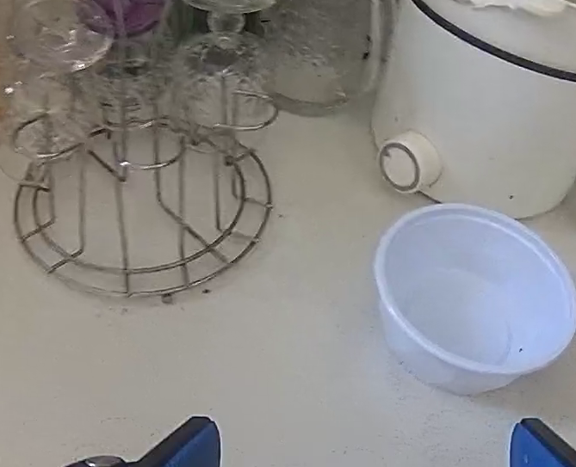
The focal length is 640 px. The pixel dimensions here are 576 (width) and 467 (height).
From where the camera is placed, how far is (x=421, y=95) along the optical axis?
0.395m

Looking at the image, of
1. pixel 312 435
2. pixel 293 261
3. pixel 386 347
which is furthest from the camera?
pixel 293 261

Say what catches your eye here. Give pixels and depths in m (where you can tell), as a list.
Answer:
- glass rack (136, 154)
- empty white plastic bowl (476, 300): 0.383 m
- white electric pot (506, 85): 0.350 m

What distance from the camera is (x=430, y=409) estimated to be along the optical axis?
32.8 cm

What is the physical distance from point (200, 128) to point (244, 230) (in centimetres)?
9.0

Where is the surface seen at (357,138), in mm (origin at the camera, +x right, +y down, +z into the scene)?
(51, -71, 476)

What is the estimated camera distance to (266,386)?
1.080 ft

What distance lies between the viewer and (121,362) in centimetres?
32.8

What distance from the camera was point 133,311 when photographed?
1.152 ft

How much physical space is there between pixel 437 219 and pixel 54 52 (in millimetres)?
236

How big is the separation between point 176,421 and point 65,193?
17.6 cm

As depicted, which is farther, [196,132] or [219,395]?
[196,132]

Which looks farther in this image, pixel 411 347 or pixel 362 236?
pixel 362 236

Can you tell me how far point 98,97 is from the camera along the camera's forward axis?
1.192 ft

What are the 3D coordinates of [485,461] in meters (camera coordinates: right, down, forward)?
(0.101, 0.118, 0.310)

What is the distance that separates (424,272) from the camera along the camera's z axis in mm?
384

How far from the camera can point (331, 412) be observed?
0.322 meters

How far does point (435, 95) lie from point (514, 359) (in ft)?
0.547
